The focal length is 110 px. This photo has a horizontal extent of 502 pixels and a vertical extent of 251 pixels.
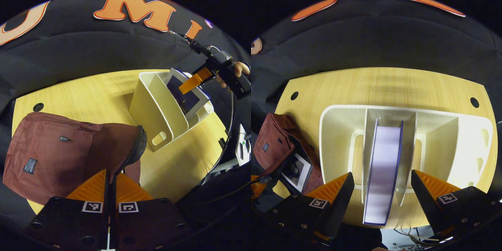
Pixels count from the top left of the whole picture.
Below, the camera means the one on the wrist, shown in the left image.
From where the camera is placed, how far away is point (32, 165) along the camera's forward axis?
8.19 inches

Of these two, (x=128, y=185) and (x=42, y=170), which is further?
(x=42, y=170)

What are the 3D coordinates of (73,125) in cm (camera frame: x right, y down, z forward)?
(-15.4, 0.0, 30.7)

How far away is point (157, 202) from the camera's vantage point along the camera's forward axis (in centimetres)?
6.4

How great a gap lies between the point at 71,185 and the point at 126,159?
0.199 m

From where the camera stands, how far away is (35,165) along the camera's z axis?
21.2 cm

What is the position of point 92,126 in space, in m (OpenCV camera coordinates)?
(-0.094, 0.004, 0.308)

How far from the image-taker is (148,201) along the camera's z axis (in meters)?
0.067

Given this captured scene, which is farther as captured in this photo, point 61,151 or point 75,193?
point 61,151

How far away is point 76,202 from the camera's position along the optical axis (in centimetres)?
5.8

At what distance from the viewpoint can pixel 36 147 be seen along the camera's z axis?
23.8 cm

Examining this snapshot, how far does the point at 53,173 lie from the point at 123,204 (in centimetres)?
25.3

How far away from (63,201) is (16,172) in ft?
0.937

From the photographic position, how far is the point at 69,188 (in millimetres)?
210

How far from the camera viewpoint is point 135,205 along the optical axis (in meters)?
0.063

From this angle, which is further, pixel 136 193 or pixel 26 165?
pixel 26 165
